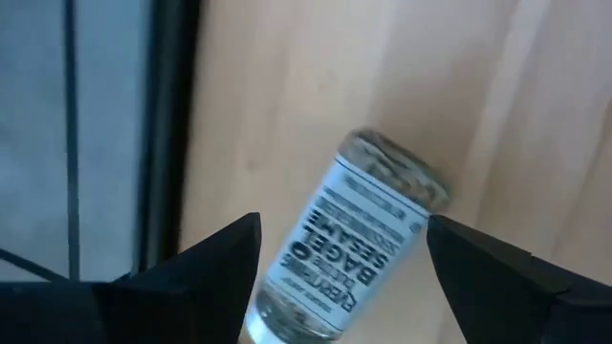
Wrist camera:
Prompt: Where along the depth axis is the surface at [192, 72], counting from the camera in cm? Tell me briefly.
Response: Approximately 16.9 cm.

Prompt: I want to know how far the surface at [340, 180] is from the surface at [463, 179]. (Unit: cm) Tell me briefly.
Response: approx 6.3 cm

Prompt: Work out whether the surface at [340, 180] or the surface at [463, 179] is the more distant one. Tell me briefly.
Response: Farther: the surface at [463, 179]

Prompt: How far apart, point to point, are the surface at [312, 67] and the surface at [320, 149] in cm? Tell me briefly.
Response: Looks like 4.1 cm.

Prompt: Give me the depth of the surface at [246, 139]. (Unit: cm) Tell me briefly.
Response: Roughly 17.0 cm.

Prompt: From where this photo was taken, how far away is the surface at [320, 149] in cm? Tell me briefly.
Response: It's 15.8 cm away.

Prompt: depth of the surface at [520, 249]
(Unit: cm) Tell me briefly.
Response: 7.7 cm.

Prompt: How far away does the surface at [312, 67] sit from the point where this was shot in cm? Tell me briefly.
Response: Somewhere near 15.1 cm.

